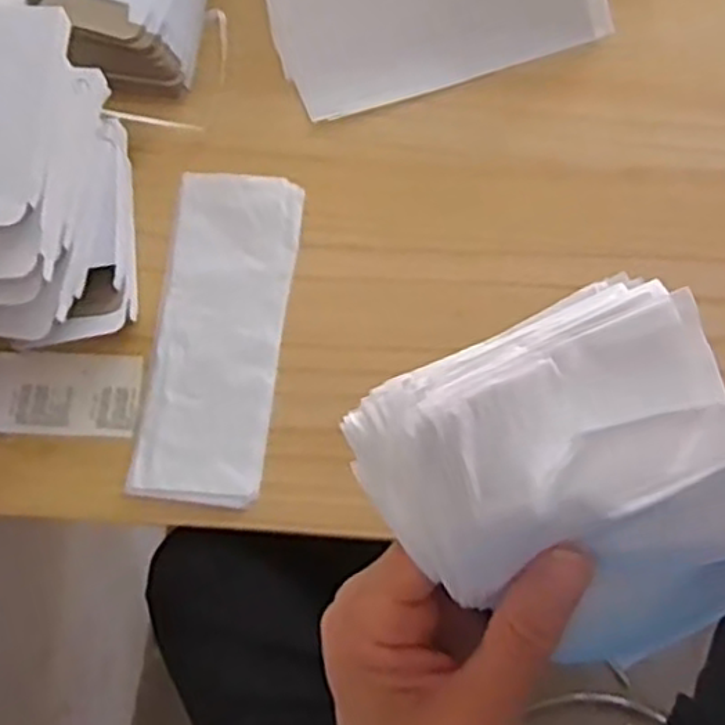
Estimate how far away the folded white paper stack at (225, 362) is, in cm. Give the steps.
Endpoints: (244, 175), (189, 504)
True size ≈ 24.7 cm
Size in the image = √((244 - 189)² + (504 - 175)²) = 334 px
Focal length ≈ 850 px
Depth = focal length · true size / size in the image = 850 · 24.7 / 334 = 62.9 cm
